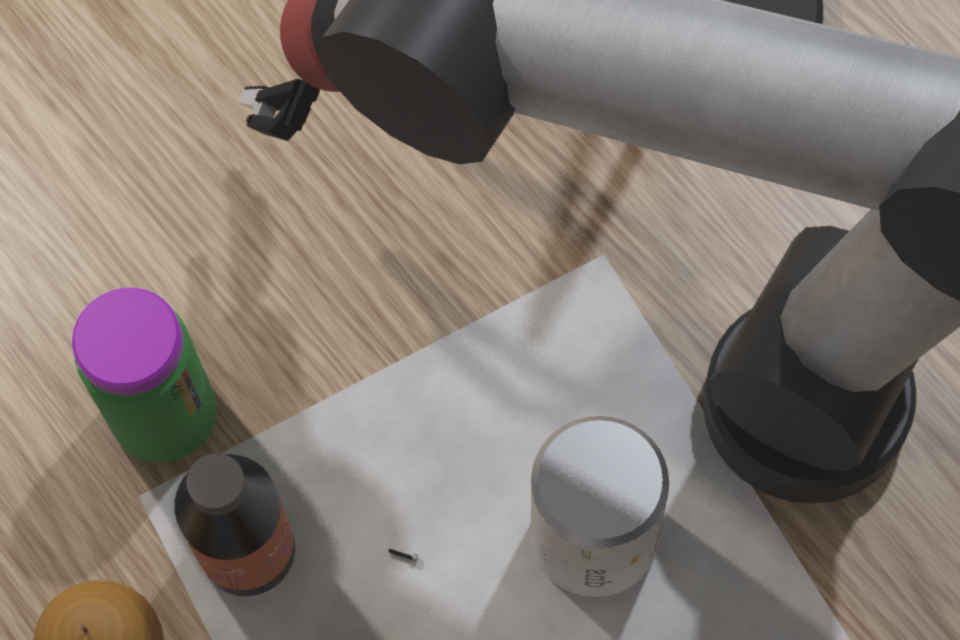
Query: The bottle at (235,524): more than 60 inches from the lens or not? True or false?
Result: False.
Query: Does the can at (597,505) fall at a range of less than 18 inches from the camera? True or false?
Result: False.
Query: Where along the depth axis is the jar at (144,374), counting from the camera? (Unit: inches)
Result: I'd say 42.6 inches.
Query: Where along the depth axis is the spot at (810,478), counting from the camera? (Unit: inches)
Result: The spot at (810,478) sits about 45.1 inches away.
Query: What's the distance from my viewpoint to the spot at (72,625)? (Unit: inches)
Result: It's roughly 43.0 inches from the lens.
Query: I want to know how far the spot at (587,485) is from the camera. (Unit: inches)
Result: It's roughly 42.1 inches from the lens.
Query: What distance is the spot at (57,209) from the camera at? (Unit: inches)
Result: 49.7 inches.
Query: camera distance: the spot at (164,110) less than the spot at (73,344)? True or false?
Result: False.
